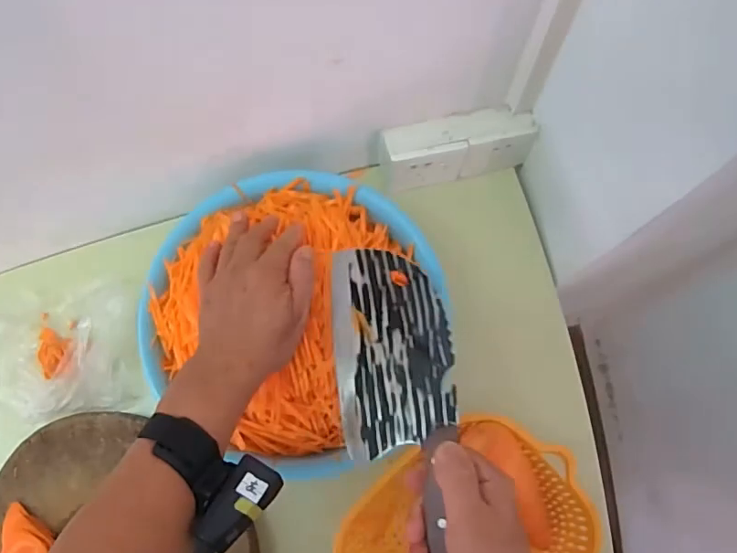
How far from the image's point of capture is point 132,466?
12.78 inches

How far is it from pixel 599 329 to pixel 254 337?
88.4cm

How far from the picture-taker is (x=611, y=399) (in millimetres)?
1067

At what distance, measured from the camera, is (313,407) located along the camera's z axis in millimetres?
467

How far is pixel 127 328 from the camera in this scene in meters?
0.565

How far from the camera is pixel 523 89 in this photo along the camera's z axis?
20.51 inches

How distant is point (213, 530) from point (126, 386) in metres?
0.280

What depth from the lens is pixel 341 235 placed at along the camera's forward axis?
0.503 metres

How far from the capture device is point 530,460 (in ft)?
1.655

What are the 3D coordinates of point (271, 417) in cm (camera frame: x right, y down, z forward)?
(-8.1, 12.0, 46.4)

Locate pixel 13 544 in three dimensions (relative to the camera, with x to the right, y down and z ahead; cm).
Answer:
(-38.7, 29.7, 48.1)

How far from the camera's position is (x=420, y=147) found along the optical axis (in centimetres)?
56.8

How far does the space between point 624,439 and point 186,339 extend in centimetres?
90.2

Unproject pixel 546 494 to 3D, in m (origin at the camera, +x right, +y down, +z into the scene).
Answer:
(0.185, 0.214, 0.518)

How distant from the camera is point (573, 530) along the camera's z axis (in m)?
0.498
